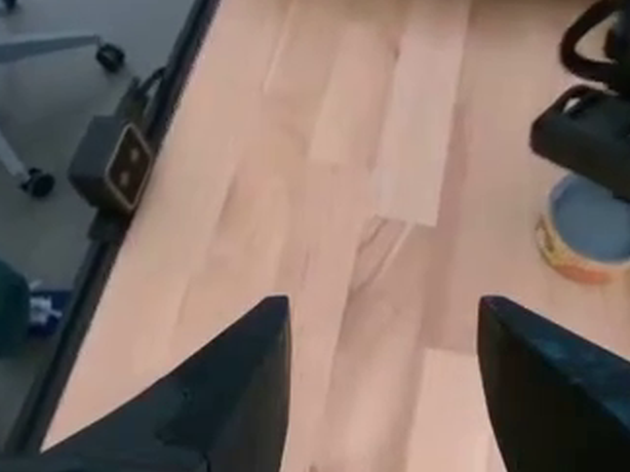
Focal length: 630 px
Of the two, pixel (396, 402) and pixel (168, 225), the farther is pixel (168, 225).
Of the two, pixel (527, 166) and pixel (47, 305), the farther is pixel (47, 305).
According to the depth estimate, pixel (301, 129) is 44.4 cm from the camera.
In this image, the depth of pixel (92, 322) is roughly 39.2 cm.
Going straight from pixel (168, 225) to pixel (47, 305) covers 93.8 cm.
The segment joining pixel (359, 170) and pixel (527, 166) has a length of 11.3 cm.
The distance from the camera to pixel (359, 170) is 42.7 cm.
